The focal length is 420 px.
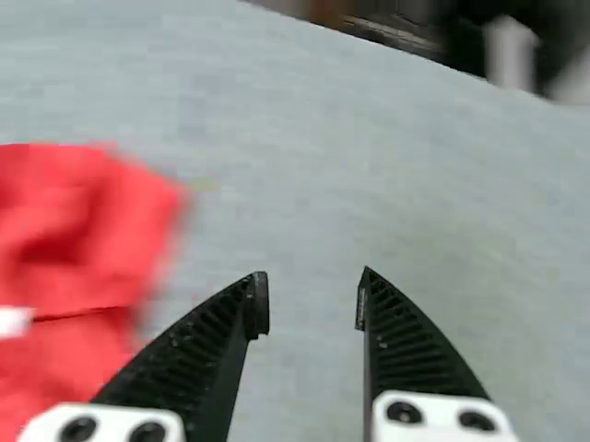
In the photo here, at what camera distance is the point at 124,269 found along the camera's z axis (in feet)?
0.921

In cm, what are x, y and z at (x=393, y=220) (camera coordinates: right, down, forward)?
(8.1, 0.3, 31.5)

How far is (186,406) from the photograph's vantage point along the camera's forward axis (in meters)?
0.081

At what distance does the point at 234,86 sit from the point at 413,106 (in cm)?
14.5

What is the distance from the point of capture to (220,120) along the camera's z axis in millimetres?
321

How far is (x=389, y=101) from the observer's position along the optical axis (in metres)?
0.341

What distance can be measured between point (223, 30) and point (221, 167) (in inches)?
4.71

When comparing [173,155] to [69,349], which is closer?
[69,349]

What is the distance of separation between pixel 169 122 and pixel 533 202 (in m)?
0.289

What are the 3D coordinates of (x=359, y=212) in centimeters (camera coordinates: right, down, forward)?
(5.6, -0.3, 31.4)

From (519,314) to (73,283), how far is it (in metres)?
0.309

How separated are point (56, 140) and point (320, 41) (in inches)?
8.62

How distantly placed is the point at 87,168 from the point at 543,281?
1.119 feet

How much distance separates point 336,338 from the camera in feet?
0.936

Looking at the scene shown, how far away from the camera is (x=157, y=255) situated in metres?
0.286

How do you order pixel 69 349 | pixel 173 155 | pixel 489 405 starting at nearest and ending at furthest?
1. pixel 489 405
2. pixel 69 349
3. pixel 173 155

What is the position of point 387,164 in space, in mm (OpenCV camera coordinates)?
(80, -40, 327)

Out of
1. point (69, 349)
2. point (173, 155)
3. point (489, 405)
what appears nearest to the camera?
point (489, 405)

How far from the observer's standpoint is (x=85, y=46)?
1.075ft

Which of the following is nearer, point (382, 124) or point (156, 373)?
point (156, 373)

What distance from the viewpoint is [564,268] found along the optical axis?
31.8cm

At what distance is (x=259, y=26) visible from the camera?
13.70 inches

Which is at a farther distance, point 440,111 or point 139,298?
point 440,111
